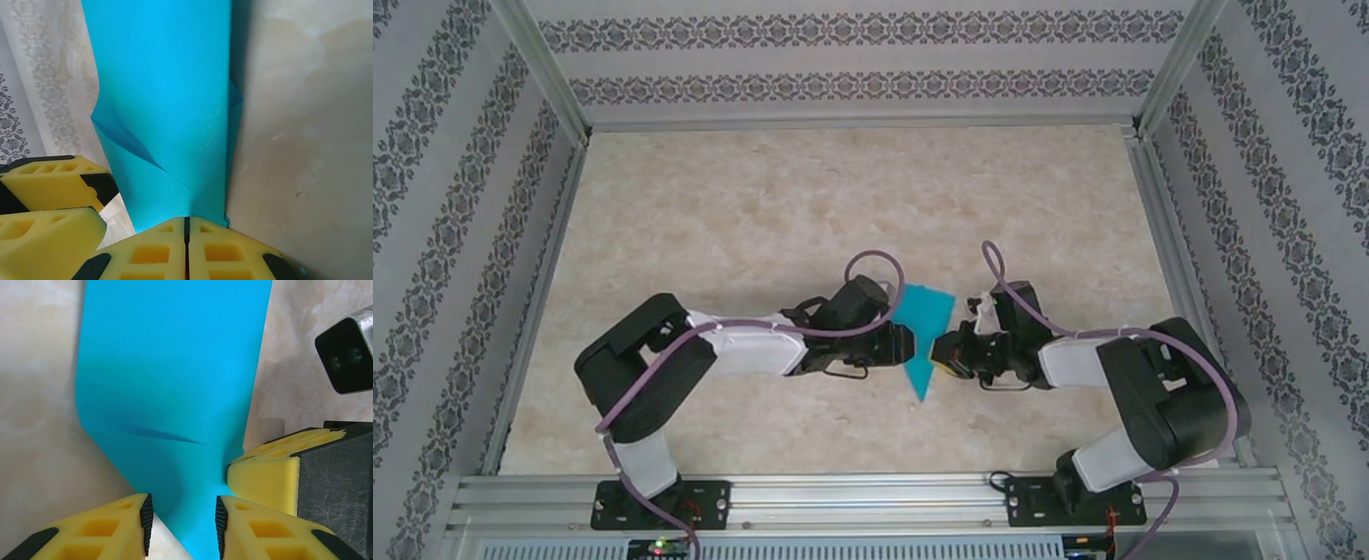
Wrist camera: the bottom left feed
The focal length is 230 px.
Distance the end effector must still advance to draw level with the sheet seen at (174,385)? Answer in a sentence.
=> The forward distance from the fingertips along the gripper's axis to the sheet seen at (174,385) is 3.9 cm.
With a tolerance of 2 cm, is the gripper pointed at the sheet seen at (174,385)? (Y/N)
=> N.
